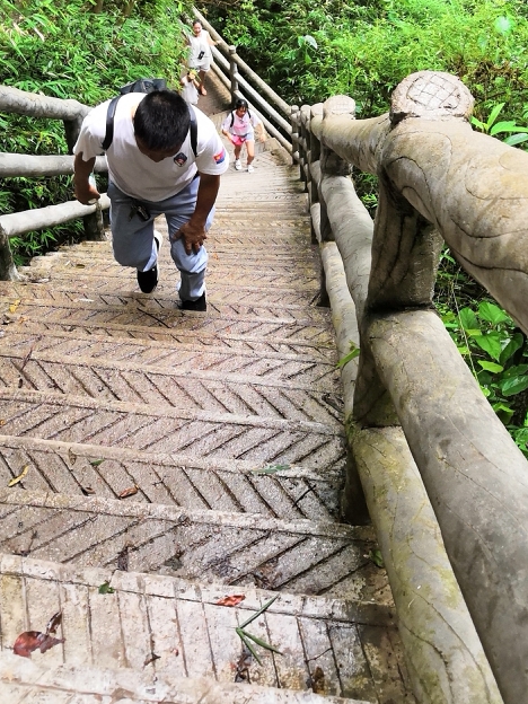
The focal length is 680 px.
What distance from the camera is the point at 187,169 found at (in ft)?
11.0

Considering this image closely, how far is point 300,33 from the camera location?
1339cm

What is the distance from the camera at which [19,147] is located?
4.71 m

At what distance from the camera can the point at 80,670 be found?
48.0 inches

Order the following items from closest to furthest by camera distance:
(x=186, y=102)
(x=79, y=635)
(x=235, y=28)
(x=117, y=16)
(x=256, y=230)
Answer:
1. (x=79, y=635)
2. (x=186, y=102)
3. (x=256, y=230)
4. (x=117, y=16)
5. (x=235, y=28)

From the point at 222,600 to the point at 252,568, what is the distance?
24 centimetres

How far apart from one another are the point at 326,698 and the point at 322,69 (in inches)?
456

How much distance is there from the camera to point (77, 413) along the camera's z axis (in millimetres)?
2404

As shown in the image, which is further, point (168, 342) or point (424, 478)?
point (168, 342)

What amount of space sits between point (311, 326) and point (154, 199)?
106 centimetres

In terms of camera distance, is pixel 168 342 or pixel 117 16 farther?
pixel 117 16

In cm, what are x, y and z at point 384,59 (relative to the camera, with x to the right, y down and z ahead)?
(127, -308, 688)

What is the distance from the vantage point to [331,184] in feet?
11.0

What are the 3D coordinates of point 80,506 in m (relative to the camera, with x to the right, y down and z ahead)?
(-0.48, 0.40, 1.86)

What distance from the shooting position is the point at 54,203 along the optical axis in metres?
5.21

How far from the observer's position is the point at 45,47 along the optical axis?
634cm

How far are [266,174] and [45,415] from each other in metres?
8.08

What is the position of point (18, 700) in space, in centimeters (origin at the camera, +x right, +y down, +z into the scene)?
(-40, 56, 117)

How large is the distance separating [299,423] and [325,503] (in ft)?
1.27

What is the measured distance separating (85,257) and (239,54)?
37.8ft

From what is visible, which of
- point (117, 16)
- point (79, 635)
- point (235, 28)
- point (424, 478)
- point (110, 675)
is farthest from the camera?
point (235, 28)

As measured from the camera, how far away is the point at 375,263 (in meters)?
1.48

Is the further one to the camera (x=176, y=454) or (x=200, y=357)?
(x=200, y=357)
